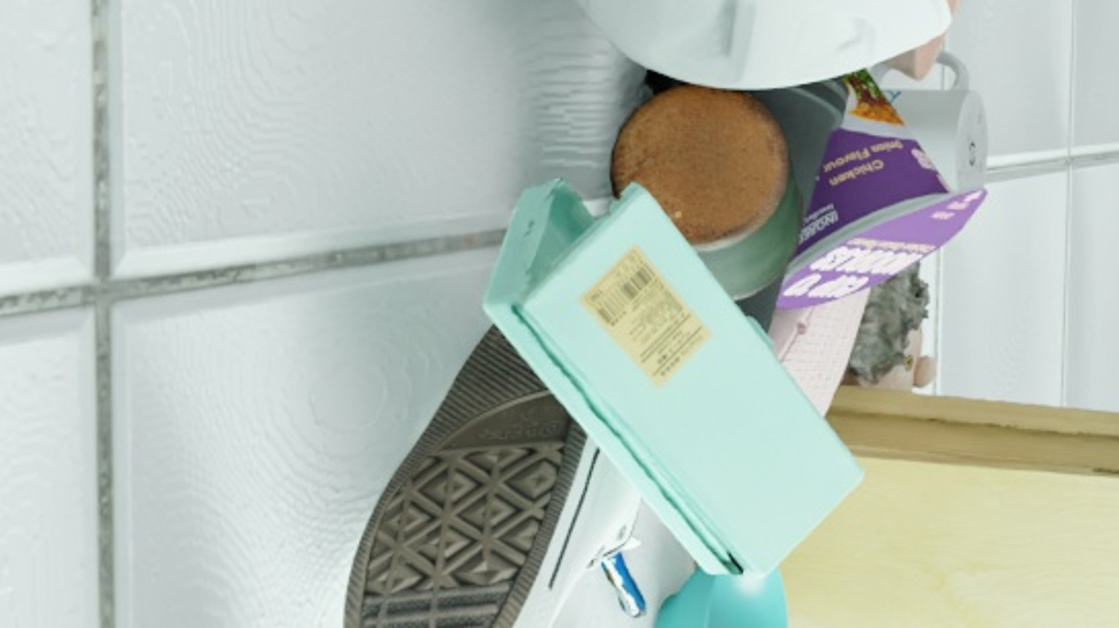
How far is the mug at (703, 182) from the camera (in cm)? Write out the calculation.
Opposite edges: (628, 113), (787, 258)
Physical size ≈ 10.0 cm
Size in the image = √((787 − 628)² + (258 − 113)²) = 215 px
Focal length ≈ 1880 px
Distance = focal length × physical size / size in the image = 1880 × 10.0 / 215 = 87.4 cm
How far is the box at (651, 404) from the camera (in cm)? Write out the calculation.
Opposite edges: (520, 196), (807, 538)
Physical size ≈ 17.9 cm
Size in the image = √((807 − 520)² + (538 − 196)²) = 446 px
Distance = focal length × physical size / size in the image = 1880 × 17.9 / 446 = 75.5 cm
